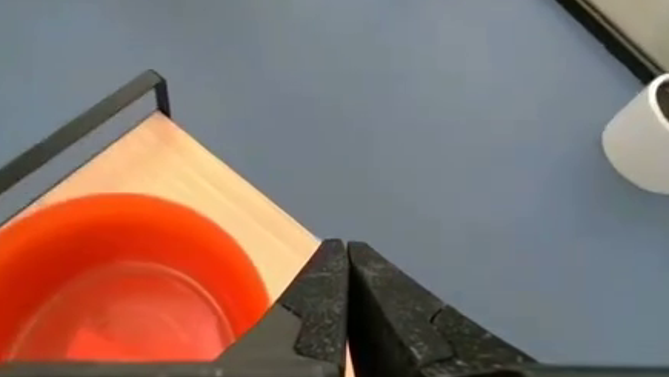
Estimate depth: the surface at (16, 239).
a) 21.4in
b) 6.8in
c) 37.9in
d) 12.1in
b)
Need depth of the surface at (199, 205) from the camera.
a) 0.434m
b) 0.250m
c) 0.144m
b)
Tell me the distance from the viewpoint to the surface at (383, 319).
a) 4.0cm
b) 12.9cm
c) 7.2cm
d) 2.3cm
c)
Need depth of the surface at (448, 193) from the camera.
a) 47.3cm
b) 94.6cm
a)
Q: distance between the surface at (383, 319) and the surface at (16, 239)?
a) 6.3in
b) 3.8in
a)
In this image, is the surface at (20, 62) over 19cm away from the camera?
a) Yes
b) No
a)
